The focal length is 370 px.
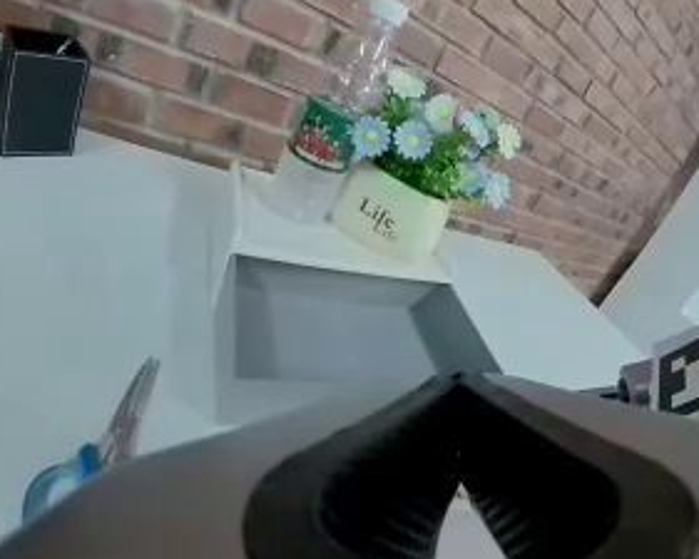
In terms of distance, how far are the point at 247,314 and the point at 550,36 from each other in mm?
675

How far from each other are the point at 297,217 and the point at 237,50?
0.269 meters

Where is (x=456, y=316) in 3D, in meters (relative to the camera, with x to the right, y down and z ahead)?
(0.112, 0.043, 0.397)

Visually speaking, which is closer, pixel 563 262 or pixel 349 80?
pixel 349 80

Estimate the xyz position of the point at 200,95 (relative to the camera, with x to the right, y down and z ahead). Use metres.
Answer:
(-0.216, -0.239, 0.475)

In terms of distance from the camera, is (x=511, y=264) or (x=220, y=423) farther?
(x=511, y=264)

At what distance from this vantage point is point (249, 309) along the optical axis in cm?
34.9

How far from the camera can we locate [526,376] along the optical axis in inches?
17.30

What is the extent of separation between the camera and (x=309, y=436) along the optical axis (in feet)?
0.284

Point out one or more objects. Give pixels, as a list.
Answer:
- black holder (38,95)

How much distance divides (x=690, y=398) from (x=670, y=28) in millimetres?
982

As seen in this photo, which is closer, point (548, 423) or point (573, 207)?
point (548, 423)

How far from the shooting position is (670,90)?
684 millimetres

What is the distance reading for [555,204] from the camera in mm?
838

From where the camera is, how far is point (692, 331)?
15.9 cm

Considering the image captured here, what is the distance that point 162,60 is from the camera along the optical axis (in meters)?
0.431

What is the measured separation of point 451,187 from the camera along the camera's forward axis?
34.1cm

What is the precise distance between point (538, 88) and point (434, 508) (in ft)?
2.407
